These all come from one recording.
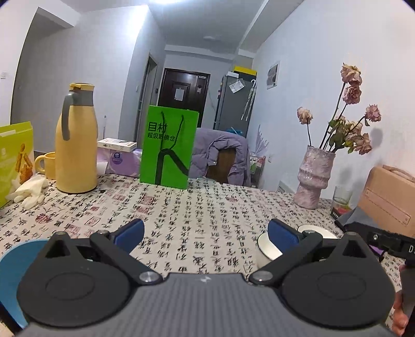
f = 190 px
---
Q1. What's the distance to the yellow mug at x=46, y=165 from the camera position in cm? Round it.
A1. 50 cm

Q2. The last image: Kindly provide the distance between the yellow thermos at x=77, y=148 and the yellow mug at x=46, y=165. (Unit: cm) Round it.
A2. 20 cm

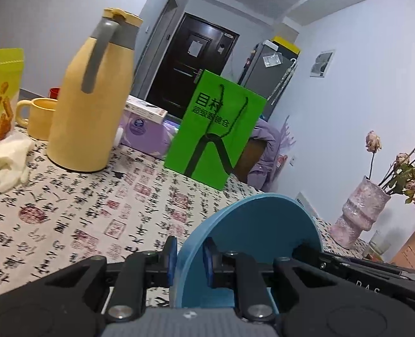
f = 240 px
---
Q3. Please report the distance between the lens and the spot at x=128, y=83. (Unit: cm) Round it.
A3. 42 cm

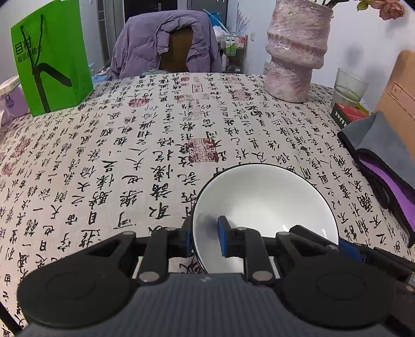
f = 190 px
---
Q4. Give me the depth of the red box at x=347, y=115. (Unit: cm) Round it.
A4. 32 cm

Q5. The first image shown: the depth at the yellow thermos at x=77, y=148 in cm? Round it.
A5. 44 cm

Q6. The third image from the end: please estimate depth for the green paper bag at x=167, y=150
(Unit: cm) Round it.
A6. 65 cm

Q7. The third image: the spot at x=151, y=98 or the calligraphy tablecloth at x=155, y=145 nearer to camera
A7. the calligraphy tablecloth at x=155, y=145

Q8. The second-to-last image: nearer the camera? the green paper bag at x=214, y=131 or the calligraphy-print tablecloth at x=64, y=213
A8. the calligraphy-print tablecloth

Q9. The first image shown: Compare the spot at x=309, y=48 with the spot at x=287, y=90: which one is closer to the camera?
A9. the spot at x=309, y=48

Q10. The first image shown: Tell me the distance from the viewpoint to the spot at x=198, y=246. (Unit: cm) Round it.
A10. 39 cm

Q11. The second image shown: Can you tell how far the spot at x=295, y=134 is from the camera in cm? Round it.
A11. 227 cm

